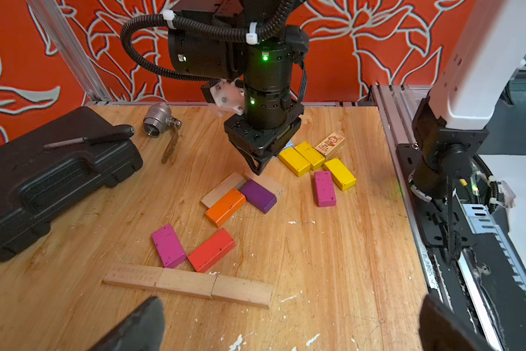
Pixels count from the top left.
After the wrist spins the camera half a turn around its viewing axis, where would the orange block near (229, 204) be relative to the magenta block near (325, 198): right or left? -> Right
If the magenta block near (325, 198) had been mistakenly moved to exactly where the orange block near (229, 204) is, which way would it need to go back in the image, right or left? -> Right
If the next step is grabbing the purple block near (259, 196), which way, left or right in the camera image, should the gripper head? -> Left
